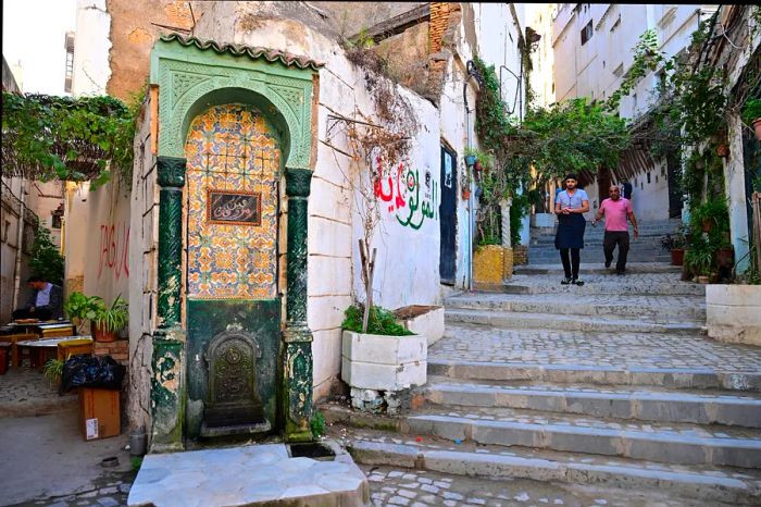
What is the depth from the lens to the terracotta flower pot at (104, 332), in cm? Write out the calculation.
Opposite edges: (91, 331), (118, 336)
Real size across the line of sight ~ 29.2 cm
Apparent size = sqrt((118 - 91)**2 + (336 - 331)**2) = 27 px
Focal length ~ 540 px
Depth = focal length * real size / apparent size = 540 * 29.2 / 27 = 584.0 cm
